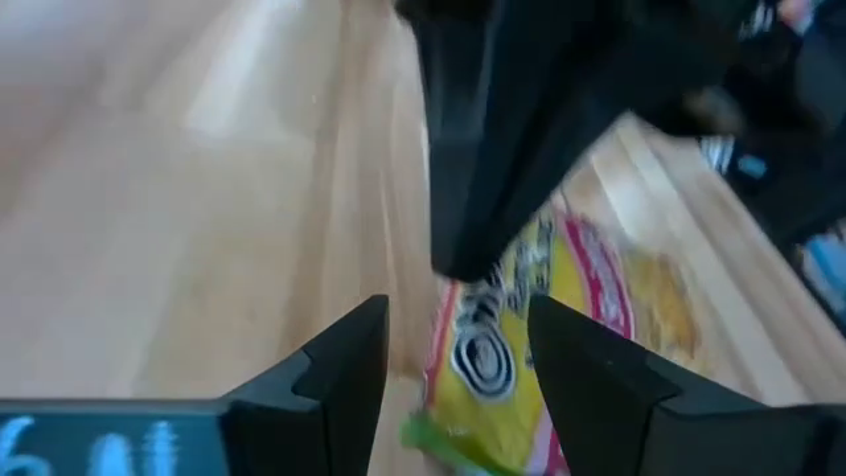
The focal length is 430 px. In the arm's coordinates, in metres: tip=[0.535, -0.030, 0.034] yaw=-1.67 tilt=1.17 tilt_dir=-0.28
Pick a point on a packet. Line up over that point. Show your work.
Packet: at (480, 425)
Spot straight below the gripper: (445, 339)
Offset right in the image ≈ 0.010 m
Offset up in the image ≈ -0.021 m
Image right, in the arm's axes = (cos(yaw), sin(yaw)) = (cos(-1.67), sin(-1.67)) = (-0.099, -0.995)
Image up, in the arm's axes = (-sin(yaw), cos(yaw)) = (0.995, -0.099)
Move = offset right · image right + offset up · image up = 0.010 · (-0.099, -0.995) + (-0.021) · (0.995, -0.099) = (-0.022, -0.008) m
New position = tip + move = (0.535, -0.030) + (-0.022, -0.008) = (0.513, -0.038) m
Length of the move = √((-0.022)² + (-0.008)²) = 0.023 m
Already lined up (within 0.02 m)? 0.023 ≥ 0.02, so no
